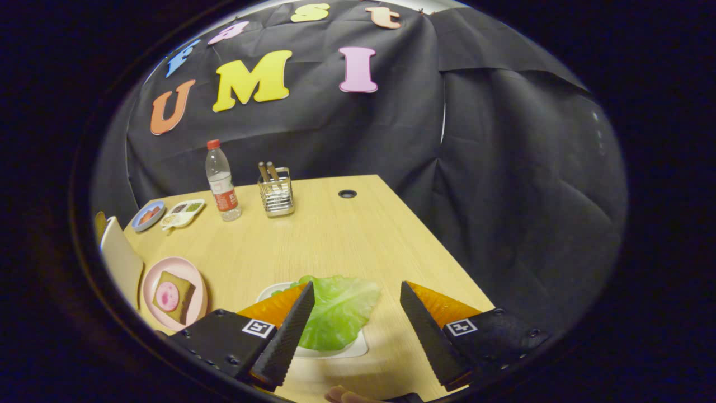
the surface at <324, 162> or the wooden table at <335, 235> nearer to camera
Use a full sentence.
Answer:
Of the wooden table at <335, 235> and the surface at <324, 162>, the one nearer the lens is the wooden table at <335, 235>.
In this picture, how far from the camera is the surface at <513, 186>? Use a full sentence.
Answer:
The distance between the lens and the surface at <513, 186> is 45.5 cm.
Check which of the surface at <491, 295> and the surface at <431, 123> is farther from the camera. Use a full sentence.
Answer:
Of the surface at <491, 295> and the surface at <431, 123>, the more distant from the viewpoint is the surface at <431, 123>.
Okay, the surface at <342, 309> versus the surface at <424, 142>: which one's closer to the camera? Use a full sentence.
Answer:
Comparing the surface at <342, 309> and the surface at <424, 142>, the smaller distance from the camera belongs to the surface at <342, 309>.
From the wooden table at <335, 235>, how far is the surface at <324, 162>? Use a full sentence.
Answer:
The segment joining the wooden table at <335, 235> and the surface at <324, 162> has a length of 48.8 cm.
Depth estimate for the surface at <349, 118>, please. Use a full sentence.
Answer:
Measured from the camera, the surface at <349, 118> is 67.9 cm away.
